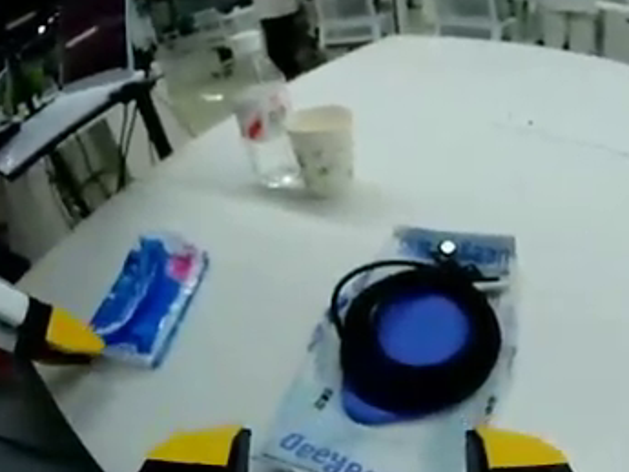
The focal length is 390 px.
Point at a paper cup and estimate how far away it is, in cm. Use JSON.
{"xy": [319, 132], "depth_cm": 34.6}
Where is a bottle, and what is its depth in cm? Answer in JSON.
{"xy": [263, 104], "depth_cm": 37.0}
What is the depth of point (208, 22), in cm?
359.2
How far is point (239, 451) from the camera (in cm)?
9.0
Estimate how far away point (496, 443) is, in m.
0.087
